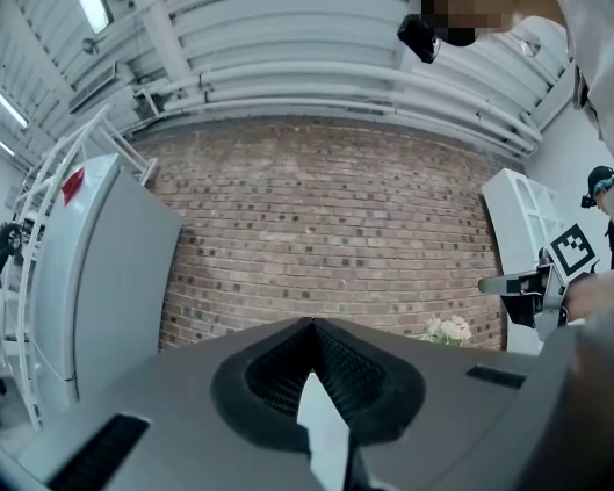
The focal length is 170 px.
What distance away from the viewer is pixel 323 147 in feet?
3.744

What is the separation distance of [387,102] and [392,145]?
1.278 ft

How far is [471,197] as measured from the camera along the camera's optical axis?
1.022m

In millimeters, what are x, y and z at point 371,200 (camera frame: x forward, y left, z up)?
(1015, -401, 276)

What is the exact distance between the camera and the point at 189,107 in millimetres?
1067

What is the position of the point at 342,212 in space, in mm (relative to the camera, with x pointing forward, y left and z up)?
(992, -210, 188)

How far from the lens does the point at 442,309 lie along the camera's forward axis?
0.816m

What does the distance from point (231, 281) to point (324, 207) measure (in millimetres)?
664

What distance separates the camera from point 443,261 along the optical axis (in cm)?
89.6

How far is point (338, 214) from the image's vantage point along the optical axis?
99.0 cm

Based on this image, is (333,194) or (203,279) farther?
(333,194)

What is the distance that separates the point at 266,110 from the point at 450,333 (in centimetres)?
191.6

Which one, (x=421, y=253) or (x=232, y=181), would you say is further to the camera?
(x=232, y=181)

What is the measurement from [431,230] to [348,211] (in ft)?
1.781

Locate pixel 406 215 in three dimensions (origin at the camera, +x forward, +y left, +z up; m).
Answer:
(0.985, -0.619, 0.181)

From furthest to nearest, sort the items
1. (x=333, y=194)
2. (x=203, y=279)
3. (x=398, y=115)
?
(x=398, y=115), (x=333, y=194), (x=203, y=279)

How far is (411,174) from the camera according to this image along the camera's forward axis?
1.077m

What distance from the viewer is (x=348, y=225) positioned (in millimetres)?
968

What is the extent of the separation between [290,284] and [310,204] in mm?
469

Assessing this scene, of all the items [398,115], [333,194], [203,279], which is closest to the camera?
[203,279]

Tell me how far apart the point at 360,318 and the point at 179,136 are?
2.043m

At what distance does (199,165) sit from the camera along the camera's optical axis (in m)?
1.120

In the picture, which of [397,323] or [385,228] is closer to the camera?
[397,323]
